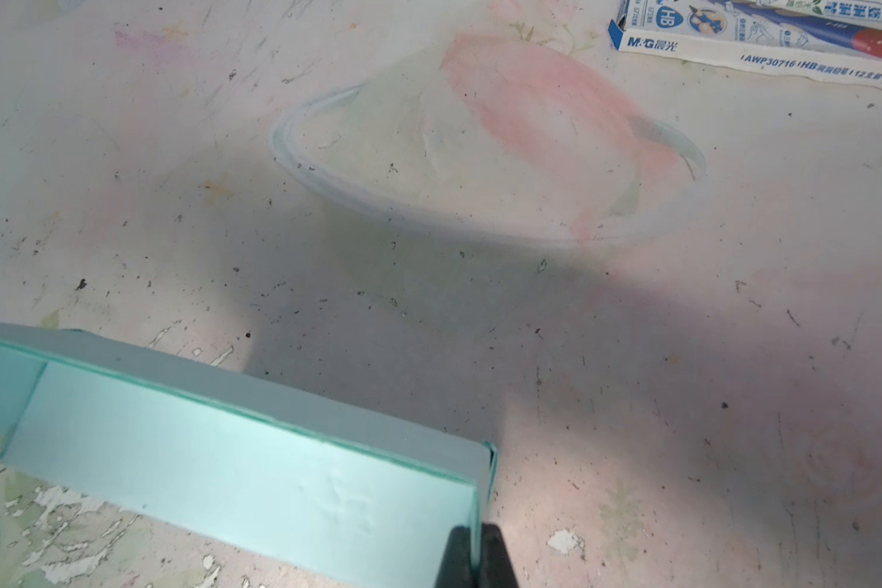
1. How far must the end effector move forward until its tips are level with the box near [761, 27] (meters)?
approximately 0.229 m
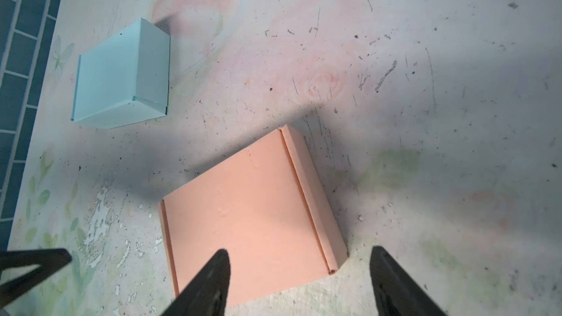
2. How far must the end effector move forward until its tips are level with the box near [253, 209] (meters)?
approximately 0.062 m
